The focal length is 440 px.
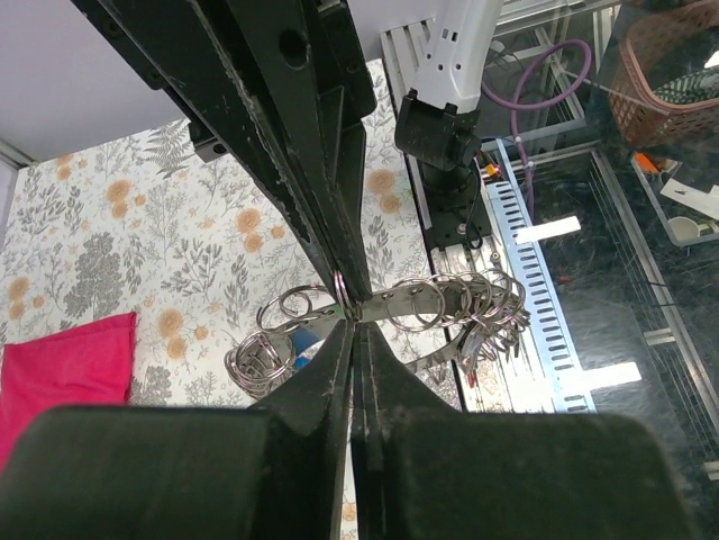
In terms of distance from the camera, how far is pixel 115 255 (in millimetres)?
678

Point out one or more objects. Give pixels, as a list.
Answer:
- grey metal band [433, 300]

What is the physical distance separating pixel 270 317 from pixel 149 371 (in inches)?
7.16

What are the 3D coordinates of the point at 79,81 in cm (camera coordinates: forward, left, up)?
(72.6, 47.6, 32.7)

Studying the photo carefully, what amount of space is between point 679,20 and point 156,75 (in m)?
0.758

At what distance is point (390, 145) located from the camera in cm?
63.9

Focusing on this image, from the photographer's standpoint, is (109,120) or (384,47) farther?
(109,120)

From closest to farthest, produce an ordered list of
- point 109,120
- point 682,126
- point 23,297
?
point 682,126
point 23,297
point 109,120

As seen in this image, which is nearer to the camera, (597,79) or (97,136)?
(597,79)

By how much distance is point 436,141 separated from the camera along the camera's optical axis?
1.530 ft

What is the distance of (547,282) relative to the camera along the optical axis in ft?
1.677

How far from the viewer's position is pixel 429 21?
0.720 meters

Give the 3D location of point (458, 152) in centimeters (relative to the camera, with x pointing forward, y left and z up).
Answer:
(47.2, -10.5, 13.4)

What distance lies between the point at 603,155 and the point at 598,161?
1.2 cm

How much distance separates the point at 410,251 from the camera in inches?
22.36

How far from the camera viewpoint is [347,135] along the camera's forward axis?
0.177m

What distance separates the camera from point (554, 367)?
0.475 meters

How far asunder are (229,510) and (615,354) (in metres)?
0.523
